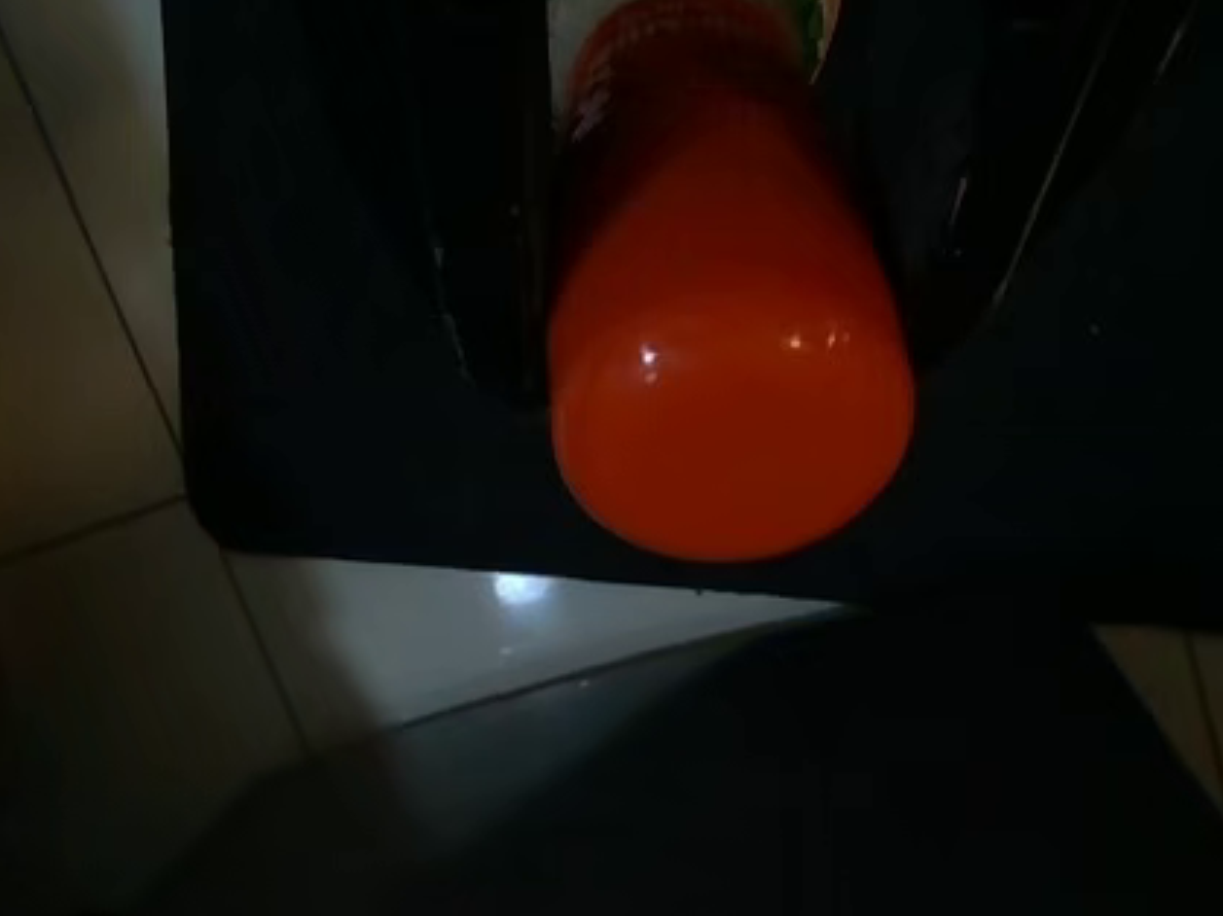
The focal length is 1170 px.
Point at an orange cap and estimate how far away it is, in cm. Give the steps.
Position in the image: (725, 339)
Endpoints: (556, 308), (885, 288)
Apparent size = sqrt((885 - 556)^2 + (308 - 288)^2) = 330 px
Actual size ≈ 2.1 cm
Depth = focal length * actual size / apparent size = 1170 * 2.1 / 330 = 7.4 cm
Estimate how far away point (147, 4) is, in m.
0.69
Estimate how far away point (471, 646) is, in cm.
79.0
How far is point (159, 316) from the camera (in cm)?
75.0
